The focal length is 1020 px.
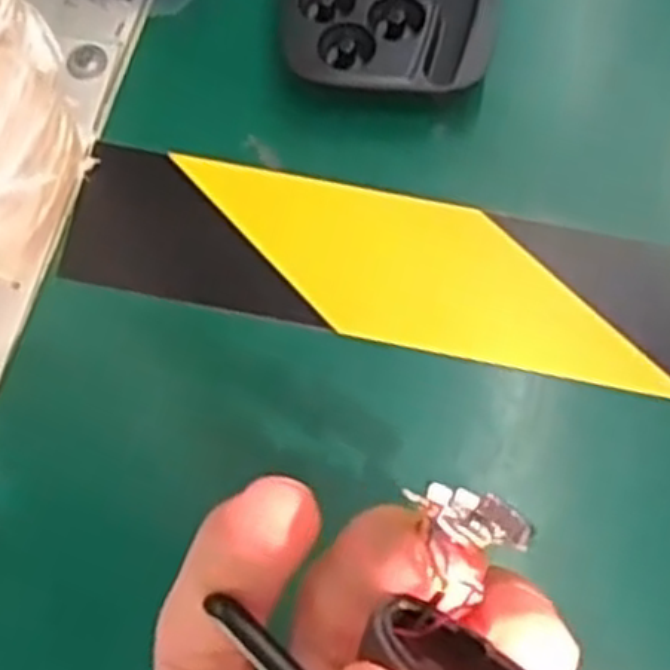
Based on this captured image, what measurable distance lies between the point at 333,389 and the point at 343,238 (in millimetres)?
38

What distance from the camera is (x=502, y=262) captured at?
0.238 metres

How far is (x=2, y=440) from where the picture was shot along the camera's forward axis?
0.731 feet

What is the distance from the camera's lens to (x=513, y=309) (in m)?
0.234

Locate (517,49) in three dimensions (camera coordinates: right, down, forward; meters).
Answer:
(0.132, -0.207, 0.724)

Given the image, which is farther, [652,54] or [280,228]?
[652,54]

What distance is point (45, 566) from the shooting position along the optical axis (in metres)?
0.212

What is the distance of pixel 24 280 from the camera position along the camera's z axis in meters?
0.237

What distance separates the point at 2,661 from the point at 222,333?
80 mm

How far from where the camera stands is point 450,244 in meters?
0.240

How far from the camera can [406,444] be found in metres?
0.223

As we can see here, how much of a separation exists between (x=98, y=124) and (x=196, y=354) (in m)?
0.070

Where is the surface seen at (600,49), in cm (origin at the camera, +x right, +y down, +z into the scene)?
(19.0, -20.4, 71.3)

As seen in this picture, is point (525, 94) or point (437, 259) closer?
point (437, 259)

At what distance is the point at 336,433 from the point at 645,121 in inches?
23.89

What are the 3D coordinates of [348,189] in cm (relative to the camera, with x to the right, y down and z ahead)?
(0.3, -3.6, 24.7)

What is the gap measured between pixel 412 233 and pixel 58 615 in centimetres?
11.4

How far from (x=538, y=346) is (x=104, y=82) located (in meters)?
0.130

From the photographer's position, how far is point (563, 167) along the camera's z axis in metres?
0.799

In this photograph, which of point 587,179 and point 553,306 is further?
point 587,179

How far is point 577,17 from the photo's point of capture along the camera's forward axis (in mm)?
692

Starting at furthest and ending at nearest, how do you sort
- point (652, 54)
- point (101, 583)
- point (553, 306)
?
point (652, 54) > point (553, 306) > point (101, 583)

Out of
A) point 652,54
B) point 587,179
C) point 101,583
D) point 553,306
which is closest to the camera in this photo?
point 101,583
